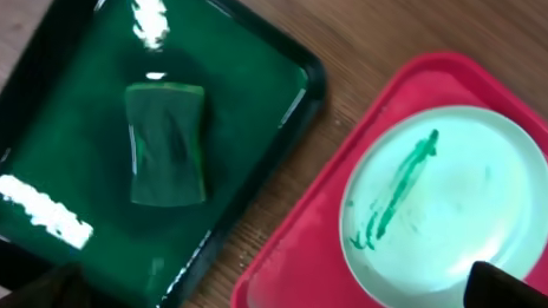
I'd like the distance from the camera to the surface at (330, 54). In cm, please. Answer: It's 30.8 cm away.
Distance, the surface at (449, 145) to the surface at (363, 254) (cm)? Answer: The distance is about 12.0 cm.
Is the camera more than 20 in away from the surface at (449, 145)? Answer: no
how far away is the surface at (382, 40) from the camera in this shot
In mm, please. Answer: Its depth is about 308 mm.
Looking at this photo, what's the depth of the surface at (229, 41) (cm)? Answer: 29.7 cm or so.
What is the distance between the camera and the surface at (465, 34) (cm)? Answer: Depth: 31.2 cm.
